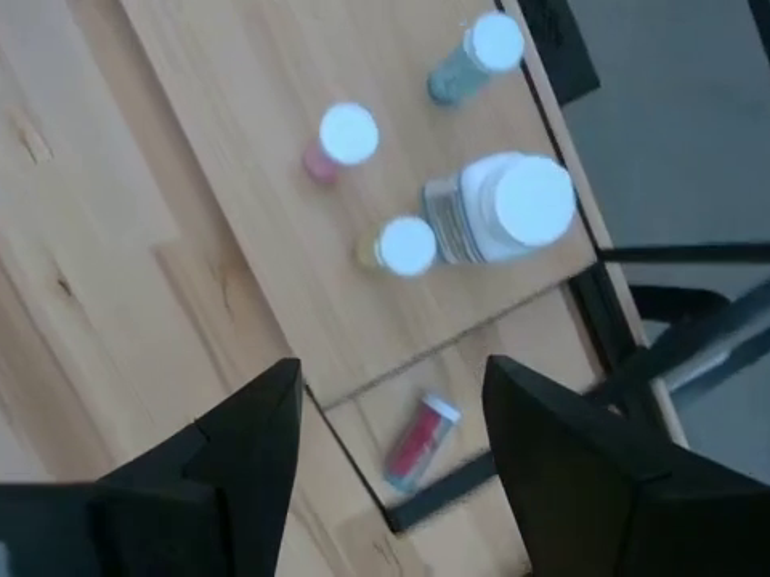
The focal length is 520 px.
Prompt: A box must be placed so both the pink vial located at x=342, y=140 and the wide white bottle located at x=499, y=212 are to its left in the image. Which one should it sit just beside, the wide white bottle located at x=499, y=212 or the pink vial located at x=342, y=140?
Response: the wide white bottle

Prompt: If the two objects were slid sideways until they lined up along the camera's line of sight, which would be blocked from view, the wide white bottle located at x=499, y=212 or the red-pink vial located at x=422, y=436?
Response: the red-pink vial

